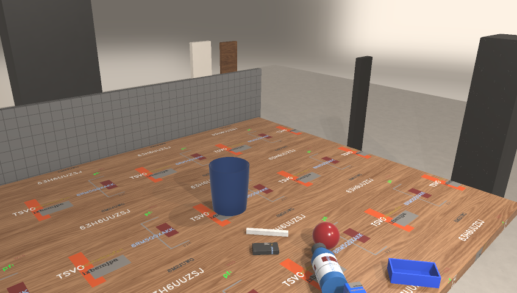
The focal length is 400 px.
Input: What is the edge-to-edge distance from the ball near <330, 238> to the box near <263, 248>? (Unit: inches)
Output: roughly 2.9 inches
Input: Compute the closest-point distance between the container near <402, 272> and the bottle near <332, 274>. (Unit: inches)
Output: roughly 3.7 inches
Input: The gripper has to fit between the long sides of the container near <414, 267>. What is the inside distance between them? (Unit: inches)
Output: roughly 1.5 inches
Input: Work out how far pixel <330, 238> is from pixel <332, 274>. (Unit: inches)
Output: roughly 4.8 inches
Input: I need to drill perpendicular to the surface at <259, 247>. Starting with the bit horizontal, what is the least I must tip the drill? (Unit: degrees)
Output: roughly 89°
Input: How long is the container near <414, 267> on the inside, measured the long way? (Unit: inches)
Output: roughly 3.2 inches
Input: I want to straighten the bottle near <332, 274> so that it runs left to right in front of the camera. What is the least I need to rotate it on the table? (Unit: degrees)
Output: roughly 83°
